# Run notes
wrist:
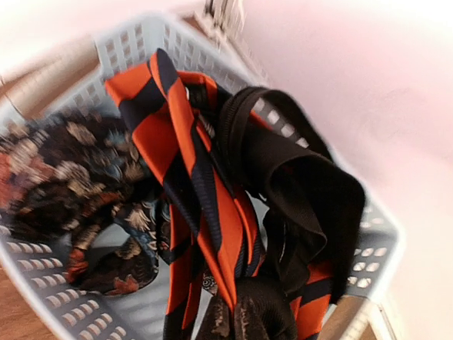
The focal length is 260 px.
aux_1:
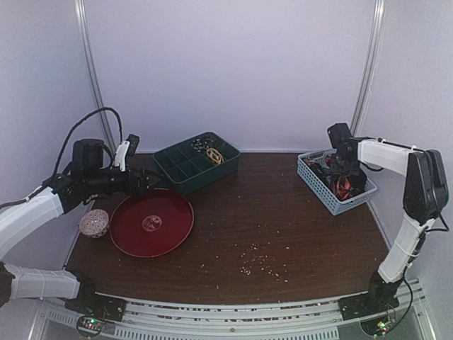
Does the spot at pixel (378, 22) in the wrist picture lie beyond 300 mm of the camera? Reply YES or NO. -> NO.
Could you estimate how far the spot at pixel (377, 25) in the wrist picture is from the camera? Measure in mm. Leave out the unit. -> 174
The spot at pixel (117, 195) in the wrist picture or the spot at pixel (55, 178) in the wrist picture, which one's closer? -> spot at pixel (55, 178) in the wrist picture
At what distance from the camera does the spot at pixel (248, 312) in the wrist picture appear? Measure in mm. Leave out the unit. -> 75
